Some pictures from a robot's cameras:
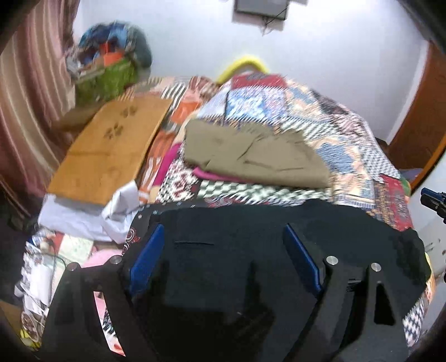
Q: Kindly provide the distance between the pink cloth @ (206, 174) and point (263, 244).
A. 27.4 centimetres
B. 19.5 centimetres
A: B
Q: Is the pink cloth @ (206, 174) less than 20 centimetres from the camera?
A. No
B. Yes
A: A
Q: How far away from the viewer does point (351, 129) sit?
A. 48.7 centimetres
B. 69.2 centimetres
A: A
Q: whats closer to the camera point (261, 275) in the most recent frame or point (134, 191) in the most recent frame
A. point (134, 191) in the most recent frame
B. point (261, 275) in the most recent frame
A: B
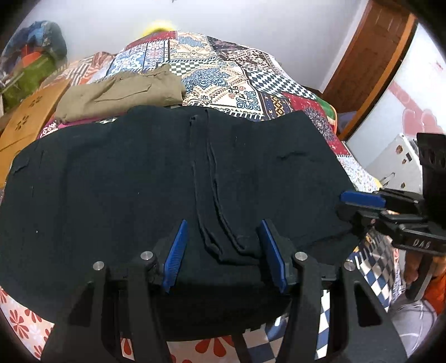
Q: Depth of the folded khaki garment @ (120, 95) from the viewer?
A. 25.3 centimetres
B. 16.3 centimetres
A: A
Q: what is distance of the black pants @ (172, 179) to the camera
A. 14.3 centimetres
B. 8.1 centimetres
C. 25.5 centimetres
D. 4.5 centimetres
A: A
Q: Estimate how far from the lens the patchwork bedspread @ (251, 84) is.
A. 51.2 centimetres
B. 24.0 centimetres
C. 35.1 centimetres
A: C
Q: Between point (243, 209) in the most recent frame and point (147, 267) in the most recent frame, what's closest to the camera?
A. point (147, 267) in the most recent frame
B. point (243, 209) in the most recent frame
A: A
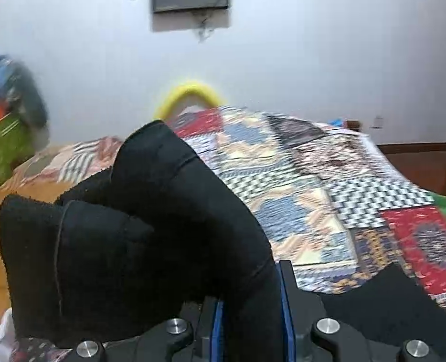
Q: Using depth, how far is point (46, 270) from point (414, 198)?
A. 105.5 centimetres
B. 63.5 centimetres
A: B
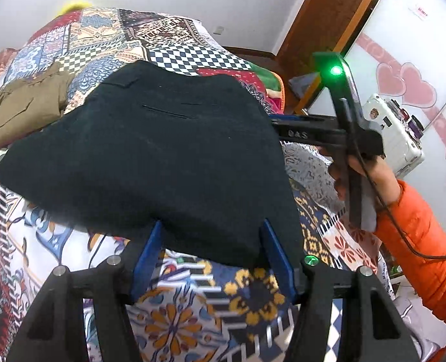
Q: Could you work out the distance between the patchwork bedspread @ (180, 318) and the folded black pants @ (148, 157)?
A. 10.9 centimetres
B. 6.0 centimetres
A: A
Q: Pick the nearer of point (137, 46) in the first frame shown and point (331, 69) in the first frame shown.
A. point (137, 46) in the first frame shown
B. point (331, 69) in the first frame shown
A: A
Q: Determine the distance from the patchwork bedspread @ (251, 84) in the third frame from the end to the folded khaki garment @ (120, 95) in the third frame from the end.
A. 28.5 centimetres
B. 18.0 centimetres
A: A
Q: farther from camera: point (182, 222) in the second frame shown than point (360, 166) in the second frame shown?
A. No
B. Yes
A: A
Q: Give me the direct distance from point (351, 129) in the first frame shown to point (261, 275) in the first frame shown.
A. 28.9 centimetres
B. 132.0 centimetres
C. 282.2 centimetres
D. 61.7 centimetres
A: D
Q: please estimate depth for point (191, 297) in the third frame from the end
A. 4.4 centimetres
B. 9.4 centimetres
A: B
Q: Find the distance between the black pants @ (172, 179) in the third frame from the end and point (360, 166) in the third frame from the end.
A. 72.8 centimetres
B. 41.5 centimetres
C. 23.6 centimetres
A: B
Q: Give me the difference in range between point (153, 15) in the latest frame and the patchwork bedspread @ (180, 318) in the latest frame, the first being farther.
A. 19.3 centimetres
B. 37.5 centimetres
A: B
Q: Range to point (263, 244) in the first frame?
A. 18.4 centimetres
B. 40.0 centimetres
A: A
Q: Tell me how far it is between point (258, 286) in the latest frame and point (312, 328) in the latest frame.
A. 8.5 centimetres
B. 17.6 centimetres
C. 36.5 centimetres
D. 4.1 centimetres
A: A
